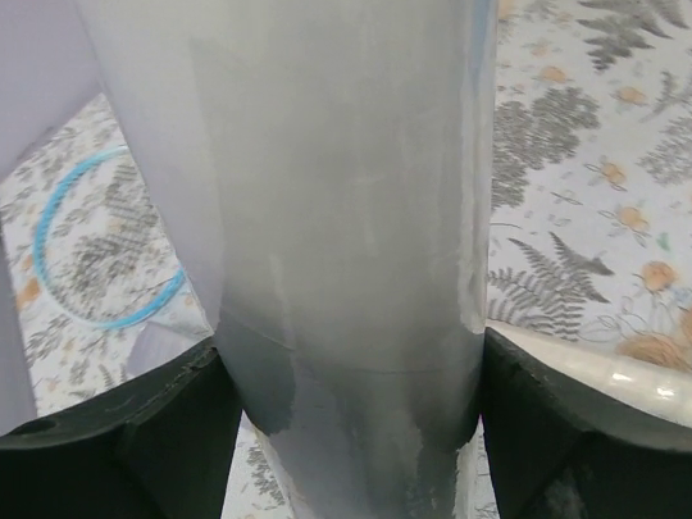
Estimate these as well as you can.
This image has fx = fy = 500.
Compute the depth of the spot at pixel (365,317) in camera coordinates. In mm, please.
approximately 83 mm
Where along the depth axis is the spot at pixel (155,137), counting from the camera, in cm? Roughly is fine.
approximately 7 cm
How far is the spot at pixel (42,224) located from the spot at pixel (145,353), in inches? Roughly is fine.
approximately 11 in
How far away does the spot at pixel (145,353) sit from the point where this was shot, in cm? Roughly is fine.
approximately 41 cm
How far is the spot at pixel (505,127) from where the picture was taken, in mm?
approximately 380 mm
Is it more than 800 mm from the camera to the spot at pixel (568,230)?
no
